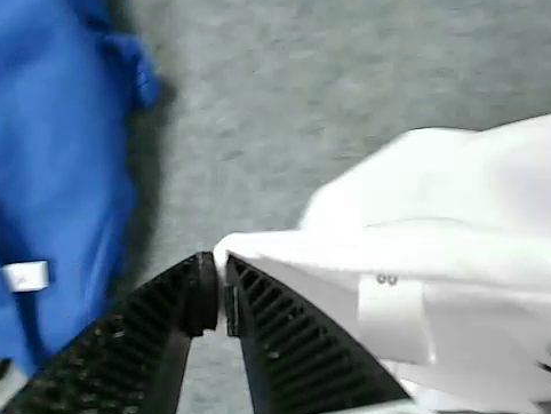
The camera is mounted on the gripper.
Input: Set the gripper width for the white label: how wide is it in cm?
Output: 1.4 centimetres
Input: How long is the white label, measured along its longest visible side in cm?
Output: 2.0 centimetres
Input: How far is it from the blue cloth shirt @ (1,144) over to the white label @ (26,276)?
A. 9.5 centimetres
B. 6.3 centimetres
C. 14.4 centimetres
Output: B
